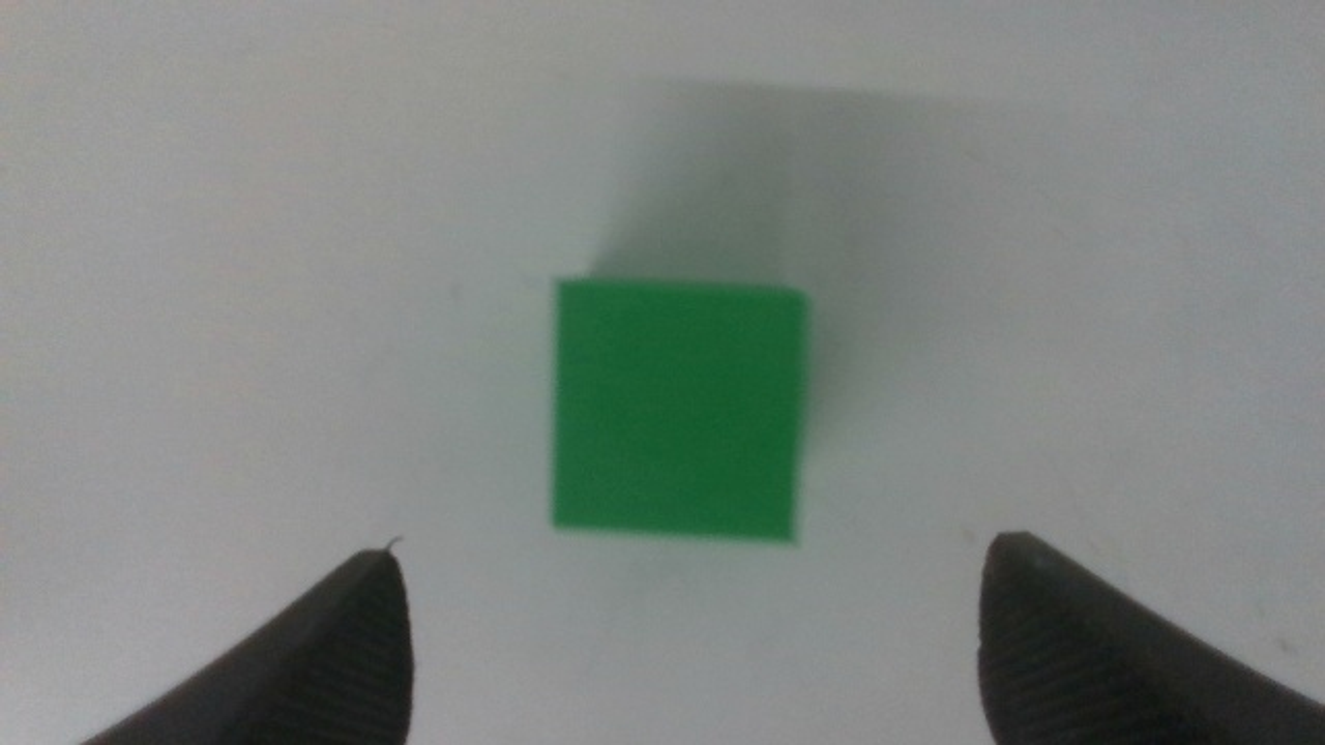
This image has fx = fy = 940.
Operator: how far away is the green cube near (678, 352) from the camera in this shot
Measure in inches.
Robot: 7.2in, roughly.
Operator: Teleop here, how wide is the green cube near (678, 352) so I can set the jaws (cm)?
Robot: Close to 4.8cm.
